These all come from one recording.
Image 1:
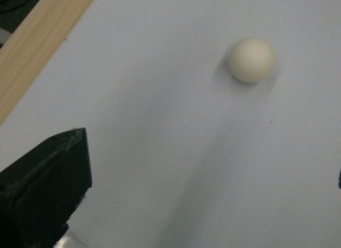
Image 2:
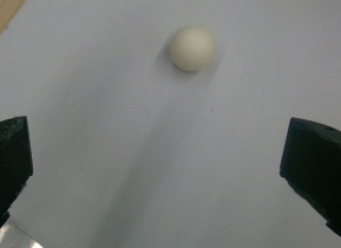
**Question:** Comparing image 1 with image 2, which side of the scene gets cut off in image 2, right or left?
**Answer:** Left.

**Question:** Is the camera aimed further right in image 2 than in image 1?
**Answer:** Yes.

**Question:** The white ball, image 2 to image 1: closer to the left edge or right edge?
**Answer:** Right edge.

